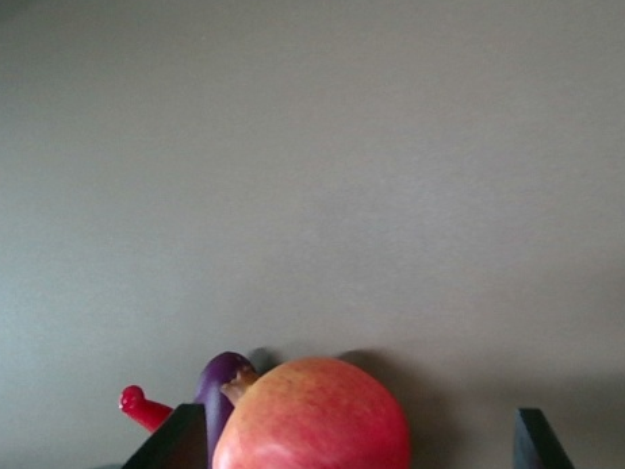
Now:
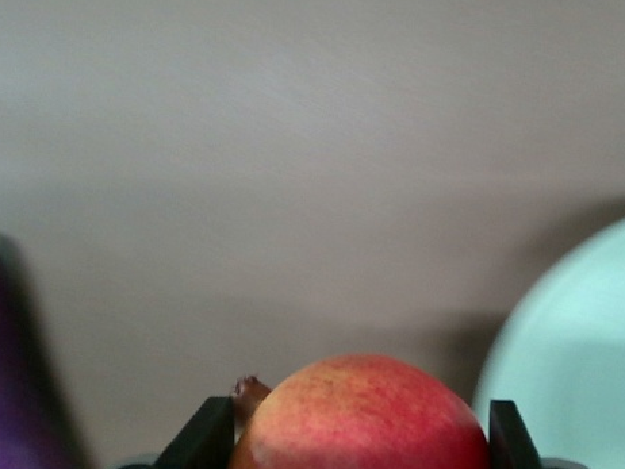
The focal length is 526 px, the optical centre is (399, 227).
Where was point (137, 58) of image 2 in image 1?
[386, 132]
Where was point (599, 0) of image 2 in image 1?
out of view
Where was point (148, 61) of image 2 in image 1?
[398, 131]
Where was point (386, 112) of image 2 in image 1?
out of view
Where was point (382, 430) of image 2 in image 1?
moved
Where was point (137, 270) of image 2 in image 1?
[422, 362]
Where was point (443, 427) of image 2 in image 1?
moved
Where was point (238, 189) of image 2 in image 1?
[527, 239]
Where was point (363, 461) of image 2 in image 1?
moved
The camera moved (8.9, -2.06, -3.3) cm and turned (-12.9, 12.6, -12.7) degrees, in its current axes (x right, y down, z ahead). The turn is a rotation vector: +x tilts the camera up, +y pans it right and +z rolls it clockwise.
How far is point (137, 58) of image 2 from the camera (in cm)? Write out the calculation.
Same point in image 1: (386, 132)
Lens distortion: small
With the camera's turn undone = (386, 132) rotated by (12.9, -12.6, 12.7) degrees = (301, -16)
Parallax in x = 301 - 137 = 164 px
Pixels from centre = 301 - 399 = -98 px
Depth = (focal length * move right - pixels from centre * move ahead) / parallax = (526 * 8.9 - (-98) * (-3.3)) / 164 = (4681.4 - 323.4) / 164 = 4358 / 164 = 26.6 cm
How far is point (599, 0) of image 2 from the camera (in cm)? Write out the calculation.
Same point in image 1: out of view, so can't triangulate
Depth by eye ~ 22.2 cm
